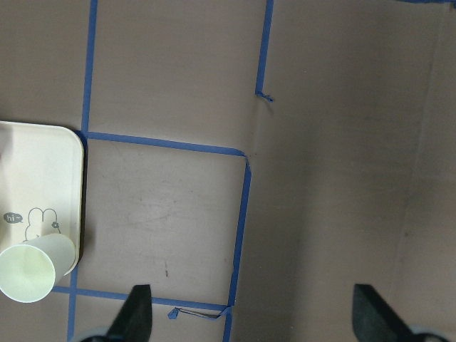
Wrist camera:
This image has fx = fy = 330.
Direction to move the gripper sideways, away from the tray at pixel column 41, row 157: right.
In image terms, to be aligned with the gripper, the white cup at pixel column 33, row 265 must travel to the right.
The way the tray at pixel column 41, row 157 must go, vertically in the frame, to land at the white cup is down.
